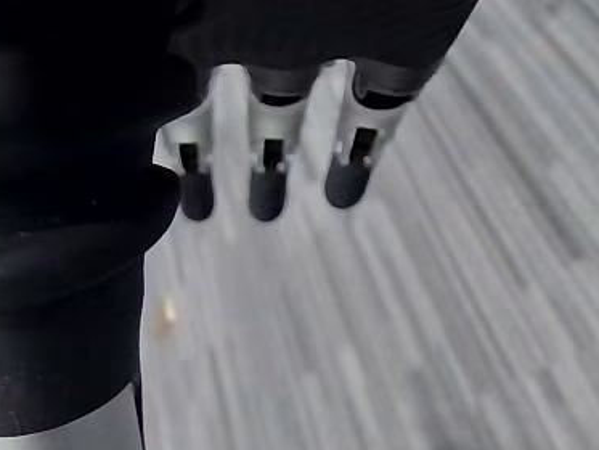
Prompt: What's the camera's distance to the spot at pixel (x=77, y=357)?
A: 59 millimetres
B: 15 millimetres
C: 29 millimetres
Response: A

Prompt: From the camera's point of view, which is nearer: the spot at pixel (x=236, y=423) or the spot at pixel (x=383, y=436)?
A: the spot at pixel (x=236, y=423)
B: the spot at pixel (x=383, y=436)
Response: B

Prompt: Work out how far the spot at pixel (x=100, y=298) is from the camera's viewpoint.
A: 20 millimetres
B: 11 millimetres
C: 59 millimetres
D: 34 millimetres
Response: C

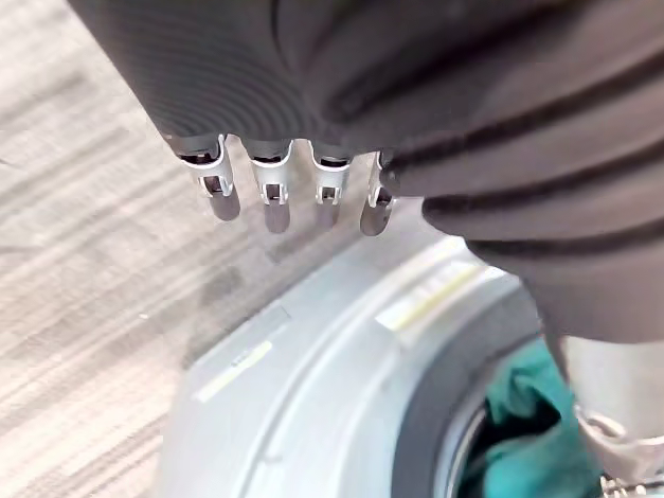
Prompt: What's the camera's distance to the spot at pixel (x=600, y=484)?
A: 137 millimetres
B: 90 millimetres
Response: A

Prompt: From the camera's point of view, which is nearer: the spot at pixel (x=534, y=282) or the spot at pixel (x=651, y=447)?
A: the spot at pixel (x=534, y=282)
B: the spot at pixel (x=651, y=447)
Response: A

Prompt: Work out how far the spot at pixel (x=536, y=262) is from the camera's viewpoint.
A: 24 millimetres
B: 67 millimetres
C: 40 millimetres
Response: B

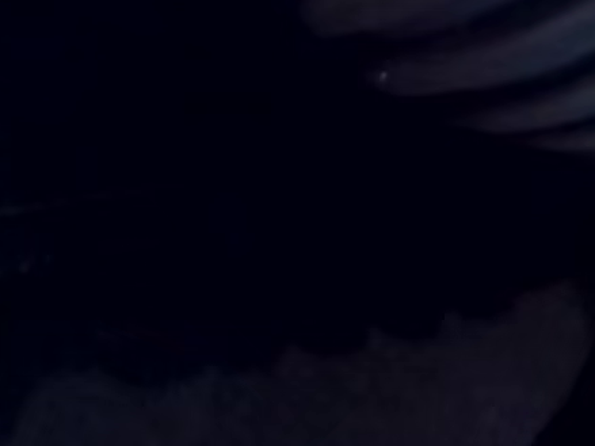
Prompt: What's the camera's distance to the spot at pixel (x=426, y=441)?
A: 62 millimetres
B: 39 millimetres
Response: A

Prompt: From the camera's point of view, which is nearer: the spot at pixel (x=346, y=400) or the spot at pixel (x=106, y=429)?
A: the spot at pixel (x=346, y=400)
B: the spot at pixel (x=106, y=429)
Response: B

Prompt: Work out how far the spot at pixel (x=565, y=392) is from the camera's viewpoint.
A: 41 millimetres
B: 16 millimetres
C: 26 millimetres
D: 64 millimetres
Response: D

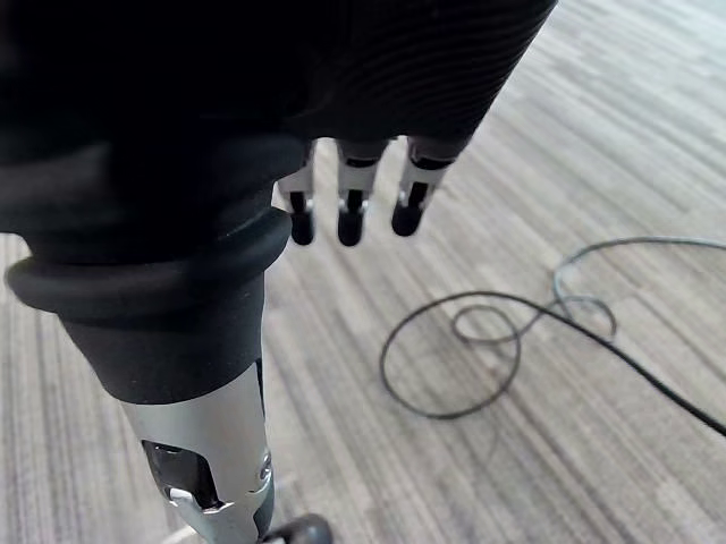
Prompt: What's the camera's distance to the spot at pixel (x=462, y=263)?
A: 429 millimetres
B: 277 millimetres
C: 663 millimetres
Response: C

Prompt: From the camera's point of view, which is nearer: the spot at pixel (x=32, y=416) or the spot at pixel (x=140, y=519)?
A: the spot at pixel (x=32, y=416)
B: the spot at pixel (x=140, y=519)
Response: B

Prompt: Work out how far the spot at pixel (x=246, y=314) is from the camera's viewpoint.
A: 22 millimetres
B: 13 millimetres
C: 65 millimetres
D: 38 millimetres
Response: C

